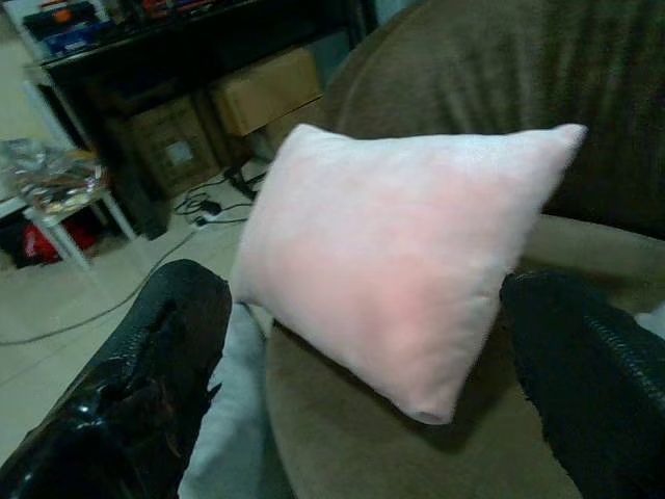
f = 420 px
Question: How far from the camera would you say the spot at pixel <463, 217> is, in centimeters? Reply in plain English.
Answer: The range from the camera to the spot at pixel <463, 217> is 35.2 centimetres.

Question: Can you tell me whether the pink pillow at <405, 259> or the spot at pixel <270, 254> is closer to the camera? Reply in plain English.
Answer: Comparing the pink pillow at <405, 259> with the spot at pixel <270, 254>, the nearer to the camera is the pink pillow at <405, 259>.

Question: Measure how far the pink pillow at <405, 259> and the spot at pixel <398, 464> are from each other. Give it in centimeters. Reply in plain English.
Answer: The 3D distance between the pink pillow at <405, 259> and the spot at pixel <398, 464> comes to 17.5 centimetres.

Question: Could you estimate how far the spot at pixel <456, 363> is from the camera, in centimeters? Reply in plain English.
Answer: From the lens, the spot at pixel <456, 363> is about 32.1 centimetres away.

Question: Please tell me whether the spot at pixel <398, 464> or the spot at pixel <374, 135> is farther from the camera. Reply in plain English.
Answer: Between the spot at pixel <398, 464> and the spot at pixel <374, 135>, the greater distance from the camera belongs to the spot at pixel <374, 135>.

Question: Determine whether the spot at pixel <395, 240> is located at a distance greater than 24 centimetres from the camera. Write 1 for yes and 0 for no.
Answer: 1

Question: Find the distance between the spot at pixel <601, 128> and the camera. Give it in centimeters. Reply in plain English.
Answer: The camera's distance to the spot at pixel <601, 128> comes out to 51.9 centimetres.

